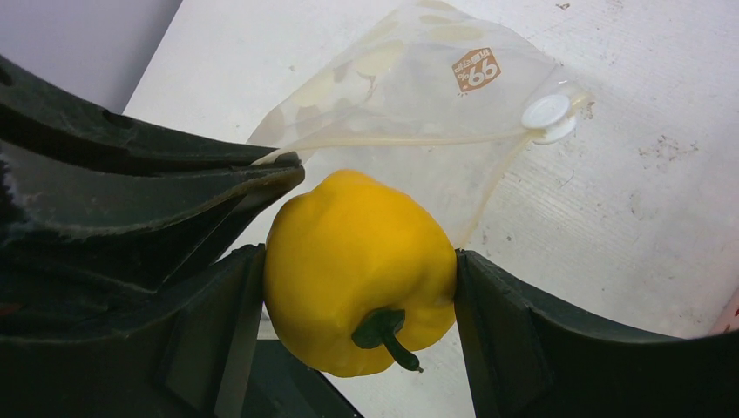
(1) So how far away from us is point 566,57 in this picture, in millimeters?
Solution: 329 mm.
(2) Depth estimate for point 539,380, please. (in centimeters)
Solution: 7.5 cm.
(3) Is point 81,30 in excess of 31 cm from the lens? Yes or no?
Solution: Yes.
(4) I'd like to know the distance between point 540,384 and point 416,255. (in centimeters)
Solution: 5.5 cm.
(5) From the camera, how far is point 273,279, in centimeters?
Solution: 12.9 cm.
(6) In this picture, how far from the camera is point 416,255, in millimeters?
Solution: 122 mm.
